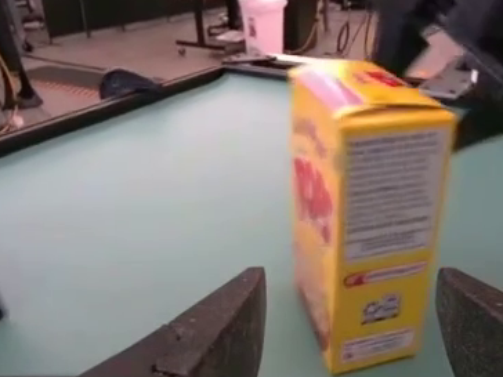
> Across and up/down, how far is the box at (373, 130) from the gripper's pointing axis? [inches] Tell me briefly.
Move 0.4 inches to the right and 1.1 inches up.
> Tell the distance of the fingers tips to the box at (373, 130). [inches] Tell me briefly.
The gap is 2.3 inches.
